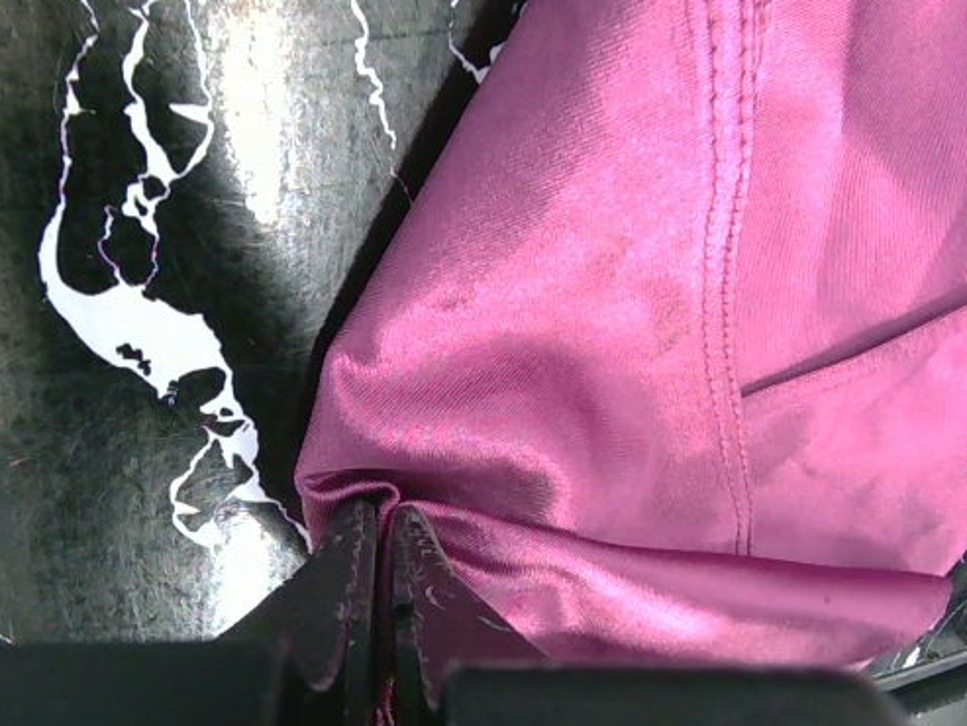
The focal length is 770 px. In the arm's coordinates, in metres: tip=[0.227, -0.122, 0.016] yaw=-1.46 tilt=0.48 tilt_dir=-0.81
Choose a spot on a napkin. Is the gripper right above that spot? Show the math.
Napkin: at (654, 297)
Where the gripper would land: (376, 496)
Offset right in the image ≈ 0.054 m
Offset up in the image ≈ 0.038 m
Image right, in the arm's axes = (cos(yaw), sin(yaw)) = (cos(-1.46), sin(-1.46)) = (0.111, -0.994)
Image up, in the arm's axes = (-sin(yaw), cos(yaw)) = (0.994, 0.111)
Move = offset right × image right + offset up × image up = 0.054 × (0.111, -0.994) + 0.038 × (0.994, 0.111) = (0.044, -0.049) m
Goal = tip + move = (0.227, -0.122) + (0.044, -0.049) = (0.271, -0.171) m
Length of the move = √(0.044² + (-0.049)²) = 0.066 m
Lined up (within 0.02 m)? 0.066 ≥ 0.02, so no
